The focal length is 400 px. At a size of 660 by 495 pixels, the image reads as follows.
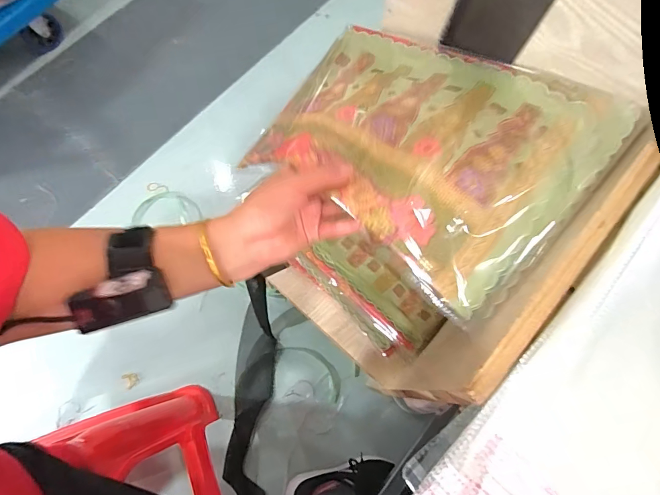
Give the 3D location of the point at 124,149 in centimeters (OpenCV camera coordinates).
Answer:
(-58.6, -28.0, 113.3)

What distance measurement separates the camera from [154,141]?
3.716 feet

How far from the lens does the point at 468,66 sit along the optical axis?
44.0cm

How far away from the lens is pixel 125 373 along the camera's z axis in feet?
3.07

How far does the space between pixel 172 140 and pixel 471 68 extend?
92.8cm

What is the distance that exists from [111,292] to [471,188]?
316 millimetres

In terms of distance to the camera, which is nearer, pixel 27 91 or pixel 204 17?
pixel 27 91

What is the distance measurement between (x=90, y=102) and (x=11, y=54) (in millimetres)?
251

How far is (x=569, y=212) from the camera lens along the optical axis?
0.35 meters

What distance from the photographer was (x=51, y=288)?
307 mm

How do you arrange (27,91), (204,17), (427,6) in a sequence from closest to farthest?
1. (427,6)
2. (27,91)
3. (204,17)

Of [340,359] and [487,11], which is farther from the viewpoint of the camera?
[340,359]

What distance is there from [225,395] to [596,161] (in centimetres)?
85.3

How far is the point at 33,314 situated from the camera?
0.990 feet

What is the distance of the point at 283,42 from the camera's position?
122.3cm

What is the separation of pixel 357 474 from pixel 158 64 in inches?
49.12

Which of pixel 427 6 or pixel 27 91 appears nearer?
pixel 427 6

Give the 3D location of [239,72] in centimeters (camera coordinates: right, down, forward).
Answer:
(-27.4, -53.0, 120.0)

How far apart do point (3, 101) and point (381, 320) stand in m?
1.26

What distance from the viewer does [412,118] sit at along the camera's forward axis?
1.321 feet

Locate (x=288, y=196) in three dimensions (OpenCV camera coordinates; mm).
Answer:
(-37, -45, 349)

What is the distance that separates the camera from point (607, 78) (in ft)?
1.20

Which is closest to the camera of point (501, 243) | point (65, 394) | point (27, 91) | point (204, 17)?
point (501, 243)
